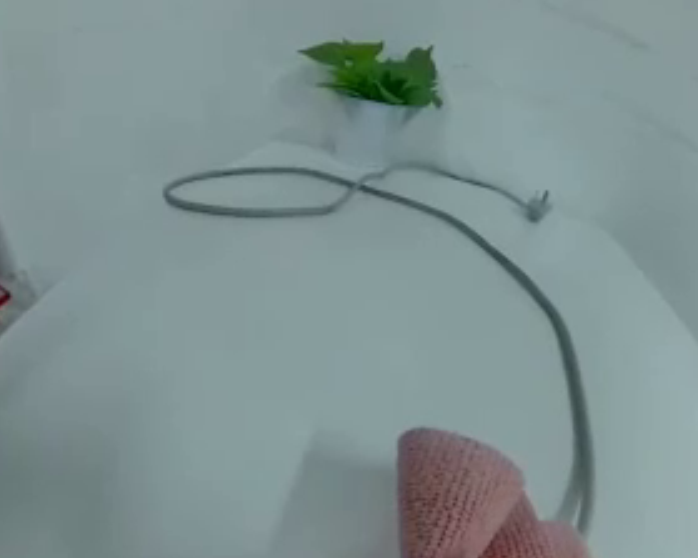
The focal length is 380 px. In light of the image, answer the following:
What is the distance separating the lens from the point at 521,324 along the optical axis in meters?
0.29

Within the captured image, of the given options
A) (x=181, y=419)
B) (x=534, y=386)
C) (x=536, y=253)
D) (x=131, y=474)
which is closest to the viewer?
(x=131, y=474)

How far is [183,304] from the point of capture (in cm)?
26.1

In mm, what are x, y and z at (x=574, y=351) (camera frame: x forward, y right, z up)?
(258, 174, -49)

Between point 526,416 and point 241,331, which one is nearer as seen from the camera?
point 526,416

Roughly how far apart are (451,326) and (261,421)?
6.04 inches

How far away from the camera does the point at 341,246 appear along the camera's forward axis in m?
0.36

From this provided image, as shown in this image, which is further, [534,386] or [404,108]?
[404,108]

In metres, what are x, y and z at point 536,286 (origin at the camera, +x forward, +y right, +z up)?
(0.340, 0.178, 0.000)

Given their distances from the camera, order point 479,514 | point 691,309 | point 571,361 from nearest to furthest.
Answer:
point 479,514 → point 571,361 → point 691,309

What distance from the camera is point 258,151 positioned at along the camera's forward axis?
1.999ft

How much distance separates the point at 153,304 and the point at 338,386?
5.68 inches

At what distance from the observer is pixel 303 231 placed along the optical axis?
37.7 centimetres

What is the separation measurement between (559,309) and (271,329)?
0.841 feet

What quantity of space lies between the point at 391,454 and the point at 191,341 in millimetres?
138

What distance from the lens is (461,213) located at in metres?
0.50

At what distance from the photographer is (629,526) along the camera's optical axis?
13.1 centimetres

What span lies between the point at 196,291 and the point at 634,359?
36.1 centimetres

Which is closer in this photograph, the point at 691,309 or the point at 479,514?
the point at 479,514

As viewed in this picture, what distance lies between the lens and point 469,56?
1.888ft

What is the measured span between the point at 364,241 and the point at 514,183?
0.41 metres

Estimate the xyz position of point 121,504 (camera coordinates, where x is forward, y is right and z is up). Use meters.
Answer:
(0.136, -0.102, -0.086)

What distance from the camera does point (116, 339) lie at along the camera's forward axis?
0.739ft
